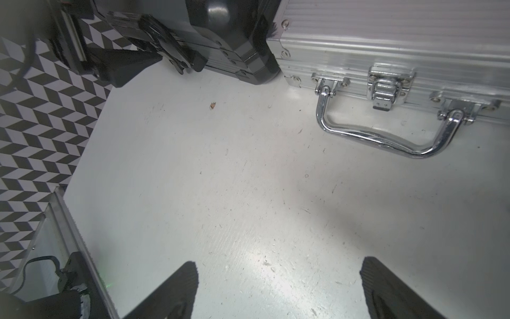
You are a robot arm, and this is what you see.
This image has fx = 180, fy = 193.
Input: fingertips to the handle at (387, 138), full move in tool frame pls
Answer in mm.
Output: Go 102 millimetres to the right, 37 millimetres up and 83 millimetres forward.
